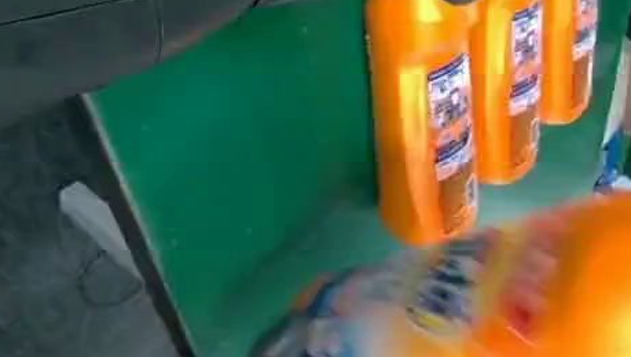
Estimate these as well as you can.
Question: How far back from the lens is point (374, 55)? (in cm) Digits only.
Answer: 36.8

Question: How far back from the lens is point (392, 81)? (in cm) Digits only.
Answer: 36.6

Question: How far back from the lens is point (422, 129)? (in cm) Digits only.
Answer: 38.0

